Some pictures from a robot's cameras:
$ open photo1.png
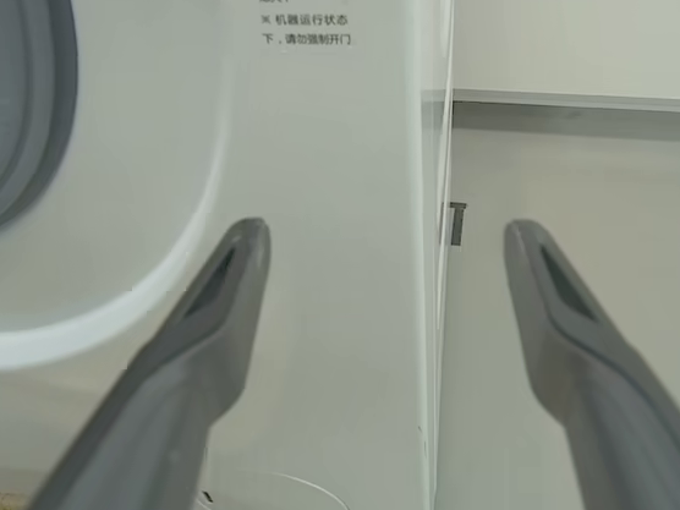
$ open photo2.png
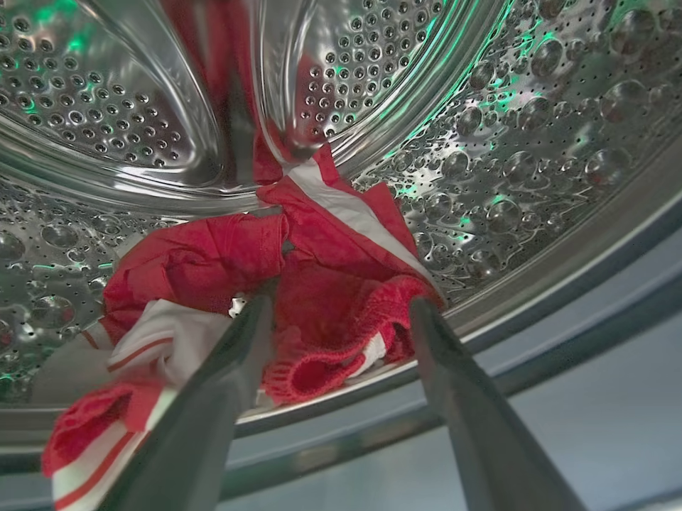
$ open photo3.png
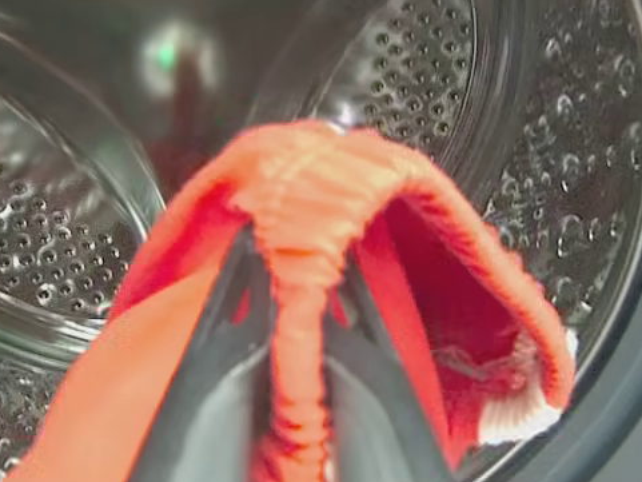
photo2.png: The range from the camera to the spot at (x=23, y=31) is 21.5cm.
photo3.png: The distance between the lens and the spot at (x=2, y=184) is 41.3cm.
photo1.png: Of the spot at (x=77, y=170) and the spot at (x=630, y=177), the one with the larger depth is the spot at (x=630, y=177).
